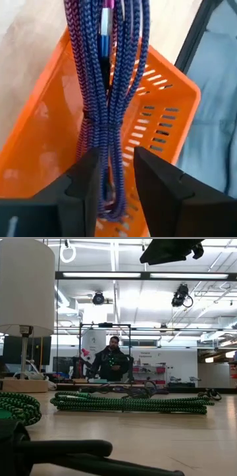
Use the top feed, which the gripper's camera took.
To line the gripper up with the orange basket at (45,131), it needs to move 0.056 metres to the left.
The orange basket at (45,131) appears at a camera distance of 0.179 metres.
